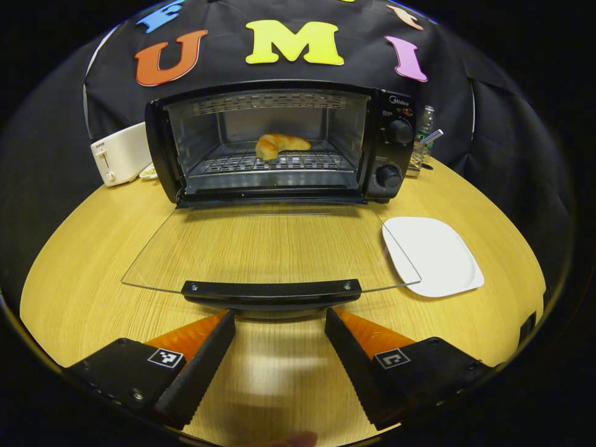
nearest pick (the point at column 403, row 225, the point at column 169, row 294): The point at column 169, row 294.
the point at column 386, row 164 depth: 0.234 metres.
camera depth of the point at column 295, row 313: 0.142 metres.
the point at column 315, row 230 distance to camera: 0.240 metres.
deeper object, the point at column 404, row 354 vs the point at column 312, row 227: The point at column 312, row 227.
